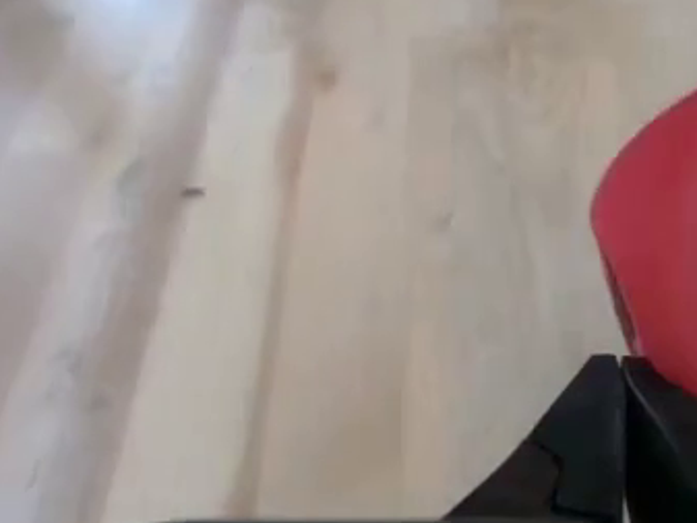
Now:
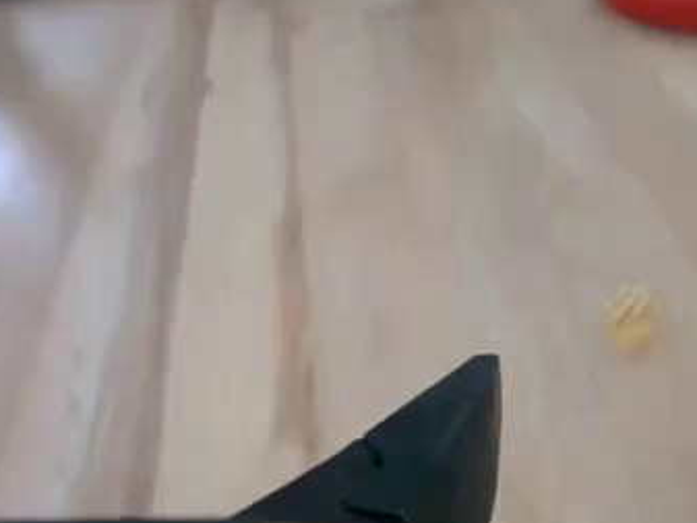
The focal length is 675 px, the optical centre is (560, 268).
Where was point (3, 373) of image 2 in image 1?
out of view
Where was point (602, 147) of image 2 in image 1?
hidden
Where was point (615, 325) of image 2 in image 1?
out of view
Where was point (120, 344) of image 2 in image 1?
out of view
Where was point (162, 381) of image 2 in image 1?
out of view
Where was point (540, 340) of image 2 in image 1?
out of view
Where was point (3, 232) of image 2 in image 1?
out of view
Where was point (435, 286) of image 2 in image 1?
out of view
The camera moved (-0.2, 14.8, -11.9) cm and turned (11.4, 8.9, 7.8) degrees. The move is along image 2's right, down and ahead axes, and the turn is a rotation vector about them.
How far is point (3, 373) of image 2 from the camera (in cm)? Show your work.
In image 1: out of view, so can't triangulate
Depth ~ 22.8 cm
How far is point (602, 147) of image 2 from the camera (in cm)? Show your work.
In image 1: hidden, so can't triangulate
Depth ~ 31.3 cm
